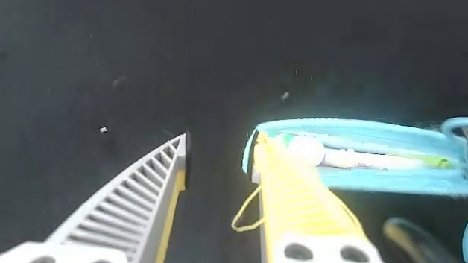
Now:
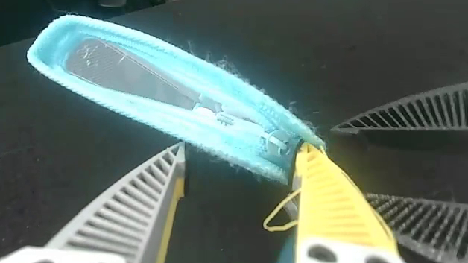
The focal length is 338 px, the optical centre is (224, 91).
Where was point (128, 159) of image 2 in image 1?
[234, 111]
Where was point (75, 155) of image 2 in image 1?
[193, 95]
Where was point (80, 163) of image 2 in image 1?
[197, 103]
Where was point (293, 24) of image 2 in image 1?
[416, 10]
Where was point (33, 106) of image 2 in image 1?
[163, 40]
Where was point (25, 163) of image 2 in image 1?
[155, 91]
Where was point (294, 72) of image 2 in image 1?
[400, 67]
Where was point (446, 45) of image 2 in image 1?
out of view
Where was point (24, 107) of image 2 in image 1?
[156, 39]
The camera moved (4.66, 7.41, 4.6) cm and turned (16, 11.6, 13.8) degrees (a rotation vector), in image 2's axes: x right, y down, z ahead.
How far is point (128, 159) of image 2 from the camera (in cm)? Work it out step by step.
Match in image 1: (234, 111)
Lens distortion: small
With the camera's turn undone = (234, 111) rotated by (-16, -11.6, -13.8) degrees = (181, 216)
Shift in y = 216 - 159 = 57 px
Pixels from centre = 216 - 91 = 125 px
Depth = (focal length * move down - pixels from centre * move ahead) / shift = (338 * 7.41 - 125 * 4.6) / 57 = (2504.58 - 575) / 57 = 1929.58 / 57 = 33.9 cm
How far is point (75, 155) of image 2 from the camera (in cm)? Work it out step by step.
Match in image 1: (193, 95)
Lens distortion: small
With the camera's turn undone = (193, 95) rotated by (-16, -11.6, -13.8) degrees = (133, 211)
Shift in x = 133 - 75 = 58 px
Pixels from centre = 133 - 224 = -91 px
Depth = (focal length * move right - pixels from centre * move ahead) / shift = (338 * 4.66 - (-91) * 4.6) / 58 = (1575.08 - (-418.6)) / 58 = 1993.68 / 58 = 34.4 cm
